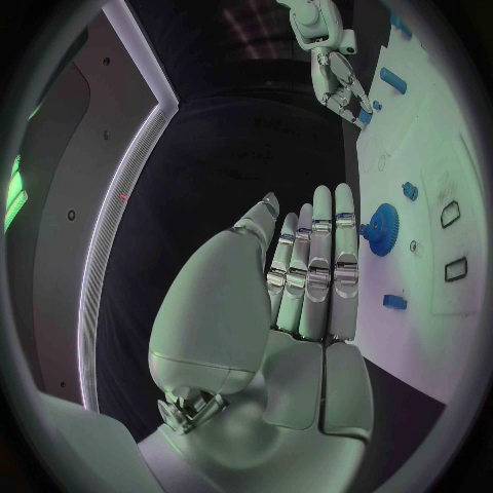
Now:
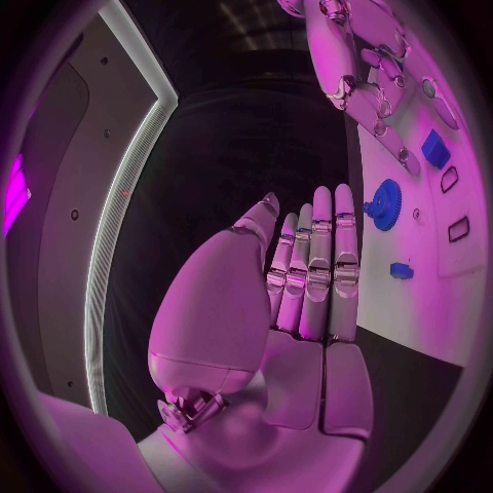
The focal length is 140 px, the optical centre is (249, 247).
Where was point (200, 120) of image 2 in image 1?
[200, 126]
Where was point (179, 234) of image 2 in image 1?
[175, 241]
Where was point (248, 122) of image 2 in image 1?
[247, 131]
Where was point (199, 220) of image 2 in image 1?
[195, 228]
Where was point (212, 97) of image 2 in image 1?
[212, 103]
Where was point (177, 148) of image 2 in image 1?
[176, 153]
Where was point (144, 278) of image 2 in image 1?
[139, 283]
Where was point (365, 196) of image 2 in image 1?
[361, 217]
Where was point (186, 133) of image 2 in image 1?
[185, 138]
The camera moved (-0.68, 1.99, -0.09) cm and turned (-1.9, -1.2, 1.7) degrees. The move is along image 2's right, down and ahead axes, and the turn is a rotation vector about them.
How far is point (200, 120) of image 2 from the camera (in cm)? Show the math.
In image 1: (200, 126)
Lens distortion: too large to triangulate
Depth by eye ≈ 103.3 cm
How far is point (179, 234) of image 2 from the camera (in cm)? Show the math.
In image 1: (175, 241)
Lens distortion: too large to triangulate
Depth by eye ≈ 77.0 cm
